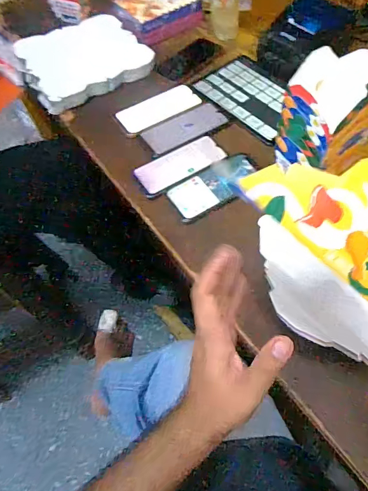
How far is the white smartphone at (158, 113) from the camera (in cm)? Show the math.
Edge pixels: (121, 125), (193, 91)
Actual span across the line of sight ≈ 16.1 cm
Apparent span = √((193 − 121)² + (125 − 91)²) = 80 px
Focal length ≈ 390 px
Distance = focal length × actual span / apparent span = 390 × 16.1 / 80 = 78.5 cm
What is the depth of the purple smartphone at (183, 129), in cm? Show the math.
Edge pixels: (147, 145), (220, 111)
Actual span across the line of sight ≈ 15.7 cm
Apparent span = √((220 − 147)² + (145 − 111)²) = 81 px
Distance = focal length × actual span / apparent span = 390 × 15.7 / 81 = 75.6 cm
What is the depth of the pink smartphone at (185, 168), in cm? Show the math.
Edge pixels: (140, 185), (218, 146)
Actual span across the line of sight ≈ 15.7 cm
Apparent span = √((218 − 140)² + (185 − 146)²) = 87 px
Distance = focal length × actual span / apparent span = 390 × 15.7 / 87 = 70.4 cm
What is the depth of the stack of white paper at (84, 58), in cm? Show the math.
Edge pixels: (26, 82), (135, 36)
Actual span across the line of sight ≈ 26.3 cm
Apparent span = √((135 − 26)² + (82 − 36)²) = 118 px
Distance = focal length × actual span / apparent span = 390 × 26.3 / 118 = 86.9 cm
